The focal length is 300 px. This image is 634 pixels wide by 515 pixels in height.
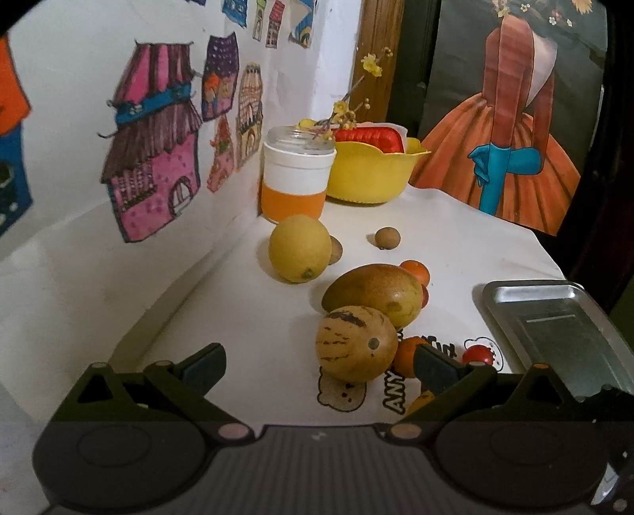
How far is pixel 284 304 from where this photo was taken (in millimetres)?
239

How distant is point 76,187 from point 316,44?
49.1 cm

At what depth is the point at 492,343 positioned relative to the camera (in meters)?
0.230

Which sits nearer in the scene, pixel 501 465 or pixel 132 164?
pixel 501 465

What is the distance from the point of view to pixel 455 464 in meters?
0.044

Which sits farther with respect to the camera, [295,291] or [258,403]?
[295,291]

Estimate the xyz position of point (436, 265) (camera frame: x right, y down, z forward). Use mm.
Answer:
(137, -11, 326)

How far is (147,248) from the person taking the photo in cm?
15.2

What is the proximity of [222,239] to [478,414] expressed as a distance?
0.259m

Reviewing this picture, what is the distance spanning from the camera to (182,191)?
0.561ft

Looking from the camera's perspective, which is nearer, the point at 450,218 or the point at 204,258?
the point at 204,258

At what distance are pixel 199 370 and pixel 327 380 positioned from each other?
0.101m

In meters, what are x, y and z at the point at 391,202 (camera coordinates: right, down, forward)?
(0.119, -0.120, 0.467)

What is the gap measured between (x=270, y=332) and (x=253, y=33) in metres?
0.259

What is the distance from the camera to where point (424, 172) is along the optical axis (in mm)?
758

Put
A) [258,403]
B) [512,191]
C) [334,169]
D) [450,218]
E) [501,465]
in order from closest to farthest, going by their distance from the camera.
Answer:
[501,465] < [258,403] < [334,169] < [450,218] < [512,191]

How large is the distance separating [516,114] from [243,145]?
790mm

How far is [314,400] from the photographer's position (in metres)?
0.172

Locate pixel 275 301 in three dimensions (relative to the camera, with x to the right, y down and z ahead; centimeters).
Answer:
(-3.6, 2.2, 24.0)

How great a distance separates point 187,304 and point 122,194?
11.5cm

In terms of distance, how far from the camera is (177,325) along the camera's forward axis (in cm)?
19.9

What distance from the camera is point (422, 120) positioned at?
0.673 metres

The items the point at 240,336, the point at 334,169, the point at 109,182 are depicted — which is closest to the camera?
the point at 109,182
